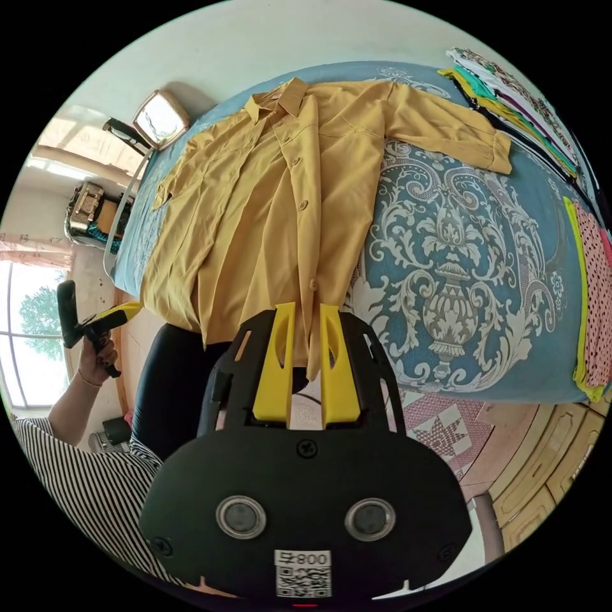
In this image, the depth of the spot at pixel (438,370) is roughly 195 millimeters.
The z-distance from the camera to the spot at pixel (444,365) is 192 millimeters.
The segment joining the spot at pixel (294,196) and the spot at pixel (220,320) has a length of 265 millimeters.
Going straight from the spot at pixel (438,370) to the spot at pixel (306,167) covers 389 millimeters.
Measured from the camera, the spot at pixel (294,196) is 273 millimeters away.
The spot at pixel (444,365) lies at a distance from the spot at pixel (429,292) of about 103 millimeters.
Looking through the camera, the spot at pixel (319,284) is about 253 millimeters away.
